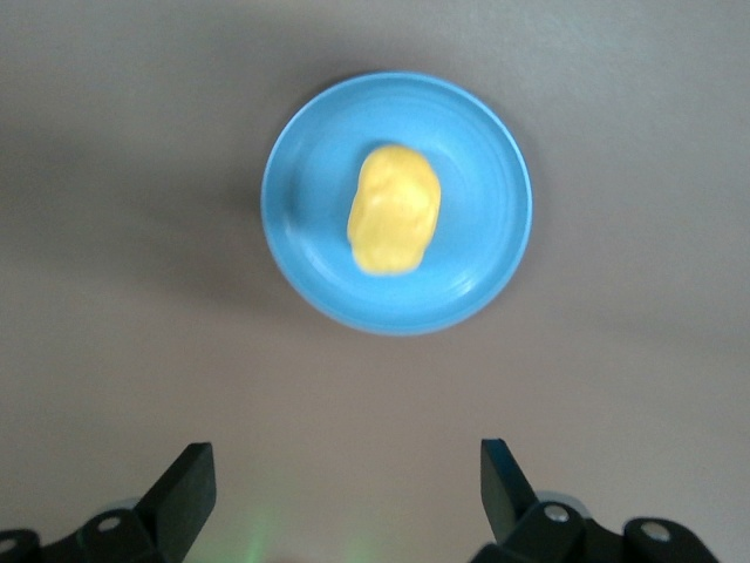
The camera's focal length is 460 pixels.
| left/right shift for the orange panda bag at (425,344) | not visible |
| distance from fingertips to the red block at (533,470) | no red block in view |
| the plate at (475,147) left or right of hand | right |
